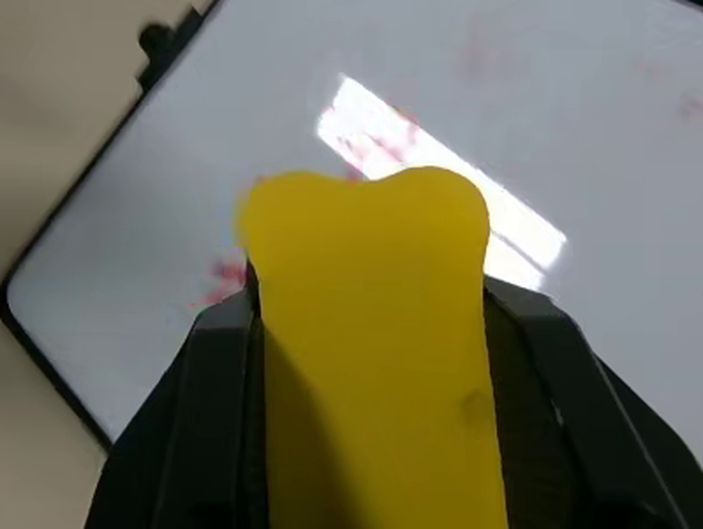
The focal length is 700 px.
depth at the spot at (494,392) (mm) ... 91
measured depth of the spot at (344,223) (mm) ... 98
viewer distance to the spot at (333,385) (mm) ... 88
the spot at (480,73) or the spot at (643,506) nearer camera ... spot at (643,506)
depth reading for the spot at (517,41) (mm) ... 199
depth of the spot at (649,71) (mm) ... 186
